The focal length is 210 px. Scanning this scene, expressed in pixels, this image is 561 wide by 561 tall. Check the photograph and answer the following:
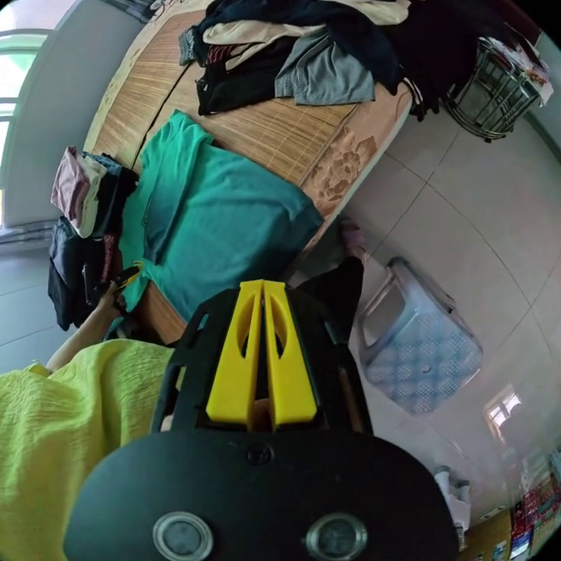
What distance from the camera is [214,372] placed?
6.8 cm

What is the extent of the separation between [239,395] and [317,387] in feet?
0.09

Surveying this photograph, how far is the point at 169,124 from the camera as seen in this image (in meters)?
0.59

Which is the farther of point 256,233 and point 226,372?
point 256,233

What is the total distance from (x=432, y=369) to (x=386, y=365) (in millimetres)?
137

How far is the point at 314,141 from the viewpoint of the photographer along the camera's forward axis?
1.467 ft

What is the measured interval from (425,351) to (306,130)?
0.64m

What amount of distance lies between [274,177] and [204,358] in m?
0.50

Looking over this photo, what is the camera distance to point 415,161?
2.570 ft

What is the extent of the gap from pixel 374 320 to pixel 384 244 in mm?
342

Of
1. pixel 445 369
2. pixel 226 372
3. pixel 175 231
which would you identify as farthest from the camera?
pixel 175 231

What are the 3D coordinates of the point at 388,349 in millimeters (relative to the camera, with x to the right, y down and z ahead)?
(308, 189, 542)

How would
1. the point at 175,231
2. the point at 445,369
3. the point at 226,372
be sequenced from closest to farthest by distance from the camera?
1. the point at 226,372
2. the point at 445,369
3. the point at 175,231

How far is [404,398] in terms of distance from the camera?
551 mm

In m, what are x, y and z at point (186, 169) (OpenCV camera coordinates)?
(-0.292, -0.359, 0.586)

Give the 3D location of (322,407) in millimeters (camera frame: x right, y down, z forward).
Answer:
(14, 40, 59)

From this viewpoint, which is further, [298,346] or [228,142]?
[228,142]

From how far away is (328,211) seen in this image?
55.7cm

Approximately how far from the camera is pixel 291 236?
1.767 feet

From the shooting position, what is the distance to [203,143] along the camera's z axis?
0.54 meters

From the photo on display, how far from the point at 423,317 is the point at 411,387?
22.8 centimetres

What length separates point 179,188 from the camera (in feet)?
2.02

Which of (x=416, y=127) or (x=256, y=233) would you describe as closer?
(x=256, y=233)
